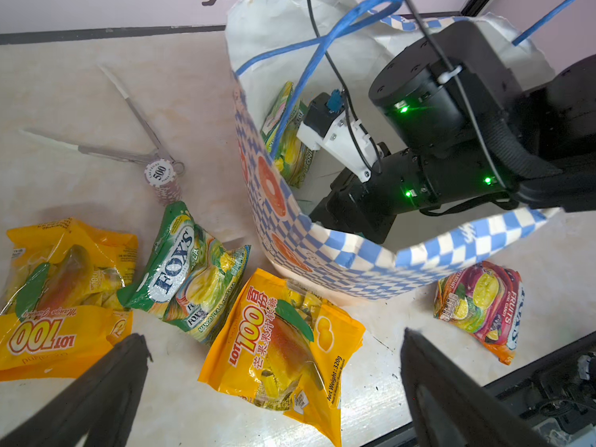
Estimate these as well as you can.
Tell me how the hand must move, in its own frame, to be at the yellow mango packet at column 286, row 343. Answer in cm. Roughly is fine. right: 2 centimeters, down: 18 centimeters and forward: 13 centimeters
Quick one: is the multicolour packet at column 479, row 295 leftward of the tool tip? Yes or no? no
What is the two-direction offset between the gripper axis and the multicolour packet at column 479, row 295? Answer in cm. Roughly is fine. right: 30 centimeters and down: 20 centimeters
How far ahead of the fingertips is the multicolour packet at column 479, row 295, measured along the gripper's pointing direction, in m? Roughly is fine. 0.22 meters
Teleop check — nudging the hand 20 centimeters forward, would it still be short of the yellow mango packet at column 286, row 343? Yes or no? no
